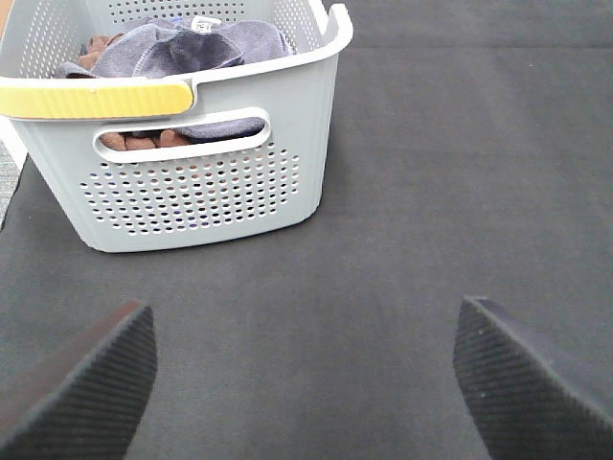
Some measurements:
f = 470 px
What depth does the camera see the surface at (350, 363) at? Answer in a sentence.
The distance between the lens and the surface at (350, 363) is 37.6 cm.
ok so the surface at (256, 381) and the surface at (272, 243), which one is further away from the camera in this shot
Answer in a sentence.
Checking the surface at (256, 381) against the surface at (272, 243), the farther from the camera turns out to be the surface at (272, 243).
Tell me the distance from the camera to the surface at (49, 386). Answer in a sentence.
The camera sees the surface at (49, 386) at a depth of 7.8 cm.
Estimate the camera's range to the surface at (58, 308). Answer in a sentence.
Looking through the camera, the surface at (58, 308) is about 40.1 cm away.
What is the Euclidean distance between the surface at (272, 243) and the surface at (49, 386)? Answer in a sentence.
distance from the surface at (272, 243) to the surface at (49, 386) is roughly 37.3 cm
